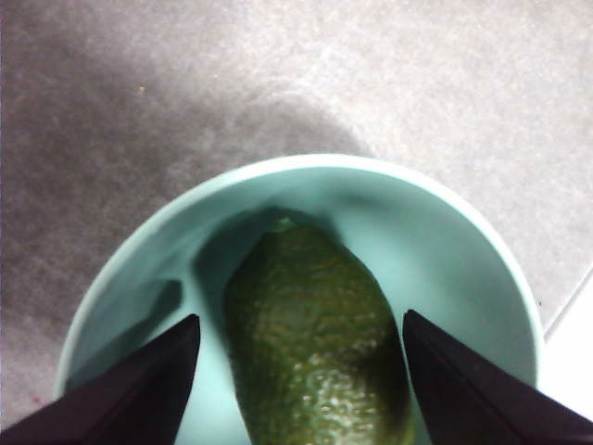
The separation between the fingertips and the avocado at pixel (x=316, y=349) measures 25 millimetres.
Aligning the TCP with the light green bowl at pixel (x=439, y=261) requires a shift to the right.
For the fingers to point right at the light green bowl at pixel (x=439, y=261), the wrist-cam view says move up.
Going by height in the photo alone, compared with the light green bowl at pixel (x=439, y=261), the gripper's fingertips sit lower.
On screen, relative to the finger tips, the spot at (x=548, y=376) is lower.
